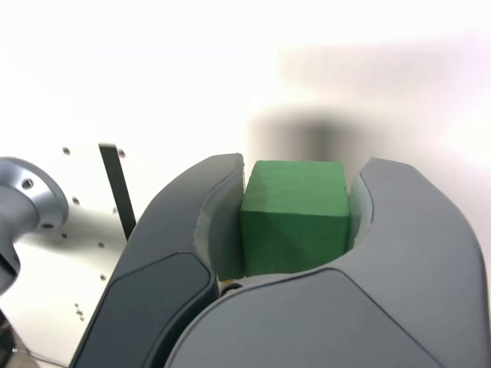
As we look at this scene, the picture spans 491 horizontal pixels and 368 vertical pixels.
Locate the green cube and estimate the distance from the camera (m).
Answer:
[295,217], 0.103 m

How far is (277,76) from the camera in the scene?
0.803ft

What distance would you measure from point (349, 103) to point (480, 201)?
15.6cm

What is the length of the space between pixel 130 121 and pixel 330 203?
239 mm

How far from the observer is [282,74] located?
24.3 cm

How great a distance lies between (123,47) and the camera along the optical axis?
25.2 cm

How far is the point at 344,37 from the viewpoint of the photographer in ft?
0.728

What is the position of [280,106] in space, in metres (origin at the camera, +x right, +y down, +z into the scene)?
(0.032, -0.067, 0.257)

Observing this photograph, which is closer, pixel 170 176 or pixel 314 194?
pixel 314 194

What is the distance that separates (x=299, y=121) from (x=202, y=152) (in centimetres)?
9.8

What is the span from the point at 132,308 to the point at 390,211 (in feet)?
0.213

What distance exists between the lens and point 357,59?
0.749 feet

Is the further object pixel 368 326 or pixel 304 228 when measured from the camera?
pixel 304 228

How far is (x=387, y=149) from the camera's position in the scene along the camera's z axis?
0.261 m

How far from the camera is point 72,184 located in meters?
0.343

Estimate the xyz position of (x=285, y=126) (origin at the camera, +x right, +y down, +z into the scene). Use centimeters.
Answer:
(3.7, -5.2, 26.6)

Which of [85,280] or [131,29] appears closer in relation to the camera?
[131,29]

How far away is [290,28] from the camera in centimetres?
22.5
